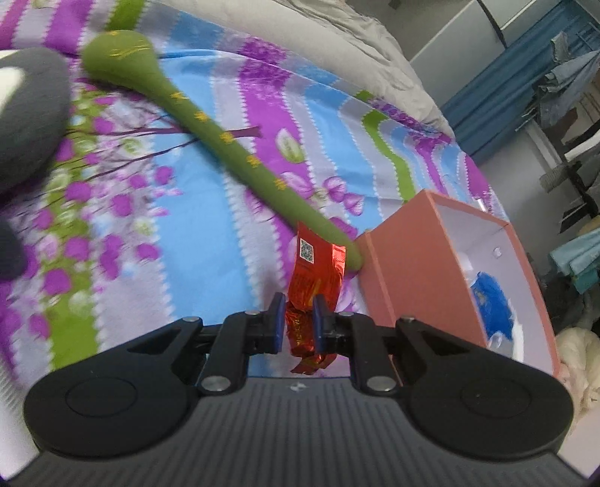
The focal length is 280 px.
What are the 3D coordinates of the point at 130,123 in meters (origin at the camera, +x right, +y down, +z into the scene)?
(-0.177, -0.119, 0.238)

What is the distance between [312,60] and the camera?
0.424 m

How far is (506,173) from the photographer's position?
1830 millimetres

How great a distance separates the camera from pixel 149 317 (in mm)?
174

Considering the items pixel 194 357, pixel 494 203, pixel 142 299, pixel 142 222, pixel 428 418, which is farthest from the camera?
pixel 494 203

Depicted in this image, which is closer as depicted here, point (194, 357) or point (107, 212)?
point (194, 357)

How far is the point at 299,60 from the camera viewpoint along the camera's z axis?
1.336 ft

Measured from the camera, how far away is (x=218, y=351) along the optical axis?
0.236ft

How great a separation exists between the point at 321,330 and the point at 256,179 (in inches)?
8.05

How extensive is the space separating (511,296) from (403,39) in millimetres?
1879

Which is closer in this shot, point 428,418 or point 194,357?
point 428,418

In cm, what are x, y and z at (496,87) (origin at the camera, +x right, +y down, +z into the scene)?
(162.0, -122.6, 164.0)

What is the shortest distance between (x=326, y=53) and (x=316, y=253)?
443 mm

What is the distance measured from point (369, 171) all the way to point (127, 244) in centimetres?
34.7

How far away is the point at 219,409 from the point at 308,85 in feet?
1.510

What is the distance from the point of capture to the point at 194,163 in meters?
0.264

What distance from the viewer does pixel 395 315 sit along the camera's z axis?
264 millimetres

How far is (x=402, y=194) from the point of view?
17.73 inches

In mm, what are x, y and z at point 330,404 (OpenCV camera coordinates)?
(7, 36, 52)

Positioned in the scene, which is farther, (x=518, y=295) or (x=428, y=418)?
(x=518, y=295)

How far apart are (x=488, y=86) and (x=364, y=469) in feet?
8.599

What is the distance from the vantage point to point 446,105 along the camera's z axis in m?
2.008

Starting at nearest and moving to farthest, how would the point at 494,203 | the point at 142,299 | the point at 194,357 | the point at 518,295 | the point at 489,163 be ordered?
the point at 194,357 < the point at 142,299 < the point at 518,295 < the point at 494,203 < the point at 489,163
